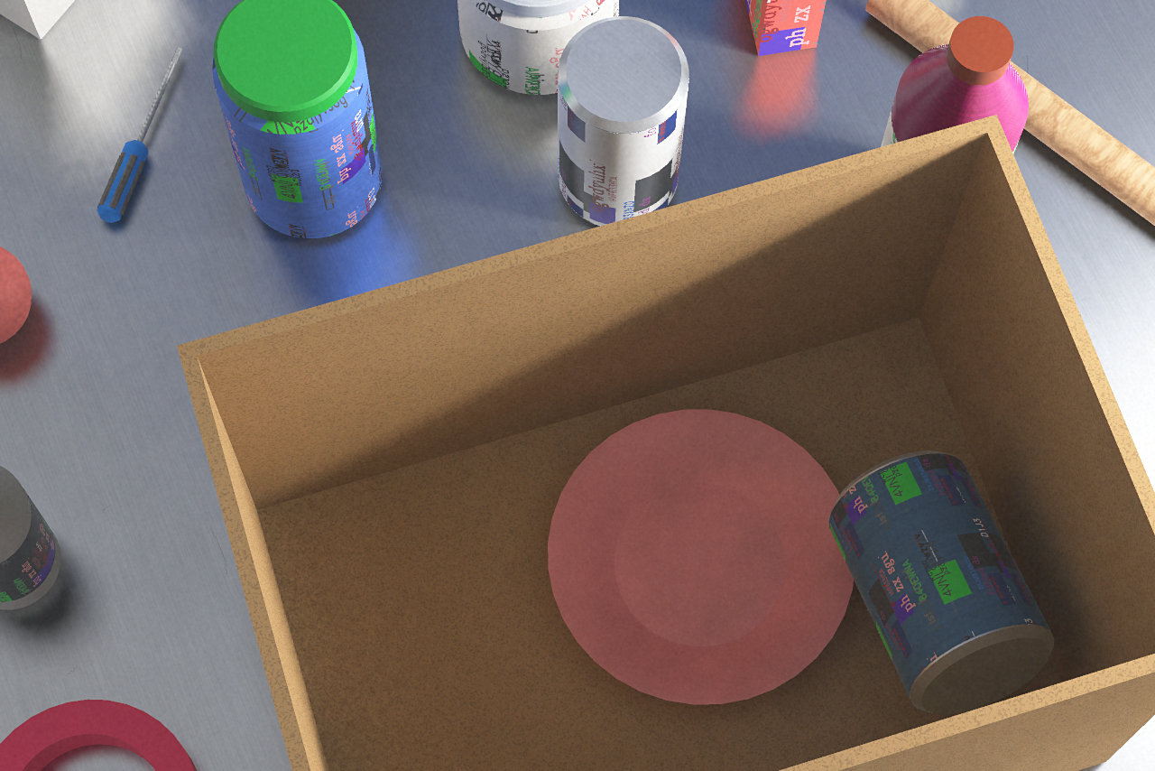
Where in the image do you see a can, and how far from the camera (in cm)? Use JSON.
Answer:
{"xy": [939, 582], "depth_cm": 111.1}

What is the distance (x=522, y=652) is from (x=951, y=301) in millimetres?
281

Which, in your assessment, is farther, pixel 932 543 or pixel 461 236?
pixel 461 236

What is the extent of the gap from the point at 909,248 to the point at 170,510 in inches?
15.84

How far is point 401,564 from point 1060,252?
395 mm

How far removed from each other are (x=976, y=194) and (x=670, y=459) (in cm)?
22.3

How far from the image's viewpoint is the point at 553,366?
116.8 cm

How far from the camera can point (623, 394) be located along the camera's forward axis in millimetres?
1237

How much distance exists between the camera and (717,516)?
1223mm

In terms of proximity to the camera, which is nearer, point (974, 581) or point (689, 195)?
point (974, 581)

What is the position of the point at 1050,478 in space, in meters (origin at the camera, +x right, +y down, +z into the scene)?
(0.224, 0.044, 1.119)

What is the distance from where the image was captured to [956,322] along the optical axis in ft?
3.940

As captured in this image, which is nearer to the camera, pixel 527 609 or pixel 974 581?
pixel 974 581

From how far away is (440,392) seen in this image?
3.782ft

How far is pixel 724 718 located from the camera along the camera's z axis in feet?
3.902

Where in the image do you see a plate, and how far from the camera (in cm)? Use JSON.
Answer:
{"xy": [698, 557], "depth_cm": 121.5}

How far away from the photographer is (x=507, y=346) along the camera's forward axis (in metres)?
1.124

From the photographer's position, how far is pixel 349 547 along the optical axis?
122.0cm

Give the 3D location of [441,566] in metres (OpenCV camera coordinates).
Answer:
(-0.070, 0.093, 1.216)
